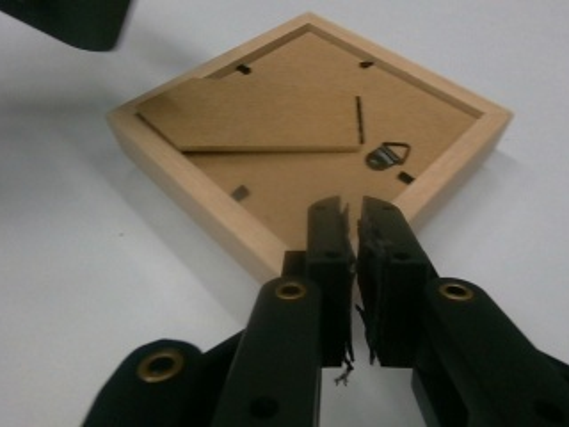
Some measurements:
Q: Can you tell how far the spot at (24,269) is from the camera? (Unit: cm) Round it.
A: ~16 centimetres
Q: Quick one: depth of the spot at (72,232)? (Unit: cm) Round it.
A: ~16 centimetres
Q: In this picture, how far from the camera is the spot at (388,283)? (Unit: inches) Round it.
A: ~3 inches
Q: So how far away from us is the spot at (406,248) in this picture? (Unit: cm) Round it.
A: ~8 centimetres
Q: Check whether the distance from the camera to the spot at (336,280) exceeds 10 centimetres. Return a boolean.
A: false
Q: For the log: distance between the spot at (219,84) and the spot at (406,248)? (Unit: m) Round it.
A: ~0.12 metres
